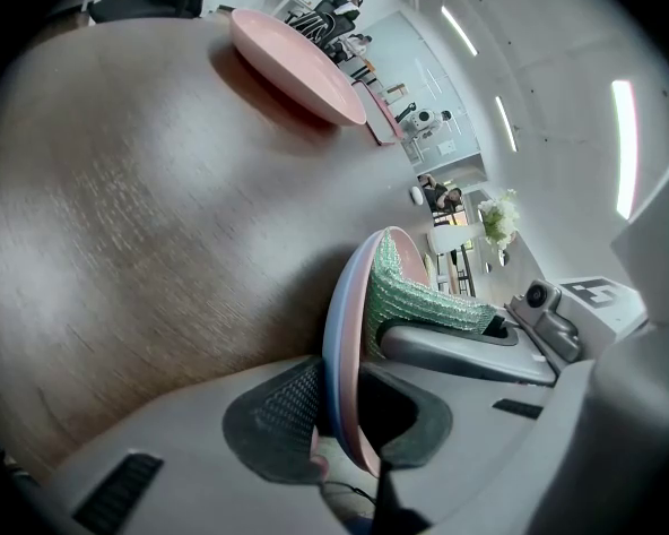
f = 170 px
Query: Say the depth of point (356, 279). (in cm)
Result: about 10.4 centimeters
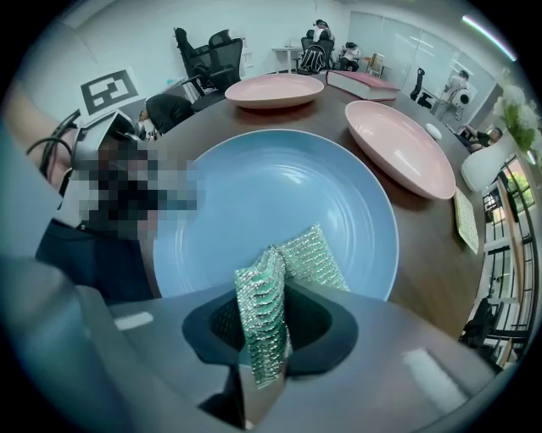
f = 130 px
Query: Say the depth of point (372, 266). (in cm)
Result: about 9.8 centimeters
